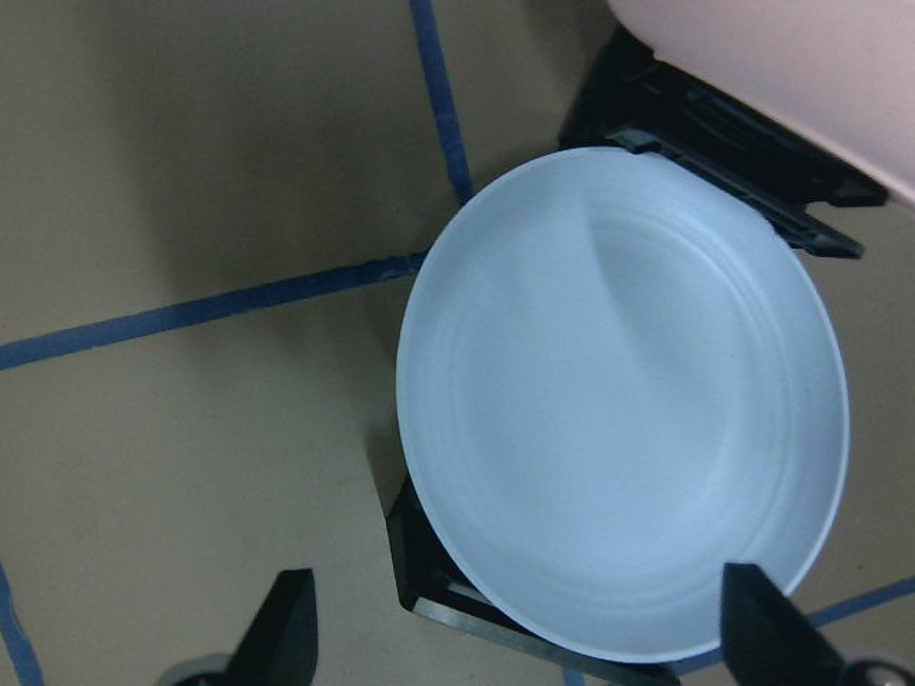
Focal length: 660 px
To land the fingertips on the plate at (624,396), translate the gripper 5.9 centimetres to the right, 1.9 centimetres up and 14.0 centimetres forward.
